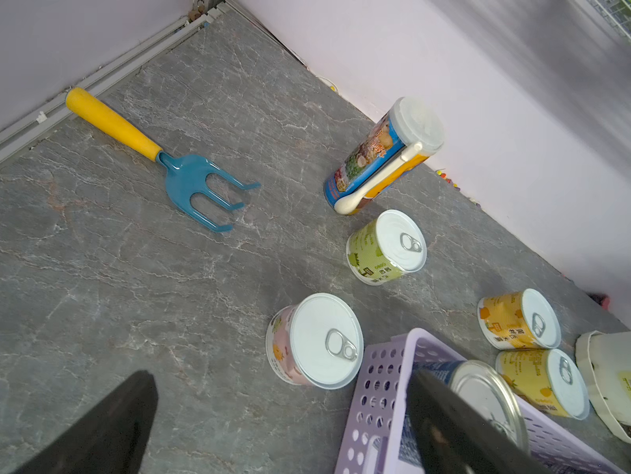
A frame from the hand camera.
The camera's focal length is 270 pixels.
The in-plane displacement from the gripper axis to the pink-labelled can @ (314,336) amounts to 0.033 m to the right and 0.095 m down.
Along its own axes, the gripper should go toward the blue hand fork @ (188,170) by 0.102 m to the left and 0.011 m up.
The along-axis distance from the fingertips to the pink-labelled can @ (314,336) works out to 0.110 m.
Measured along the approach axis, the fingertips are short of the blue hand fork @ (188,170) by 0.241 m.
